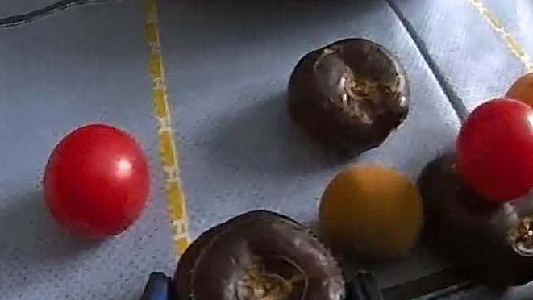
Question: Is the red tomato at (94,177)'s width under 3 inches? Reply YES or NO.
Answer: YES

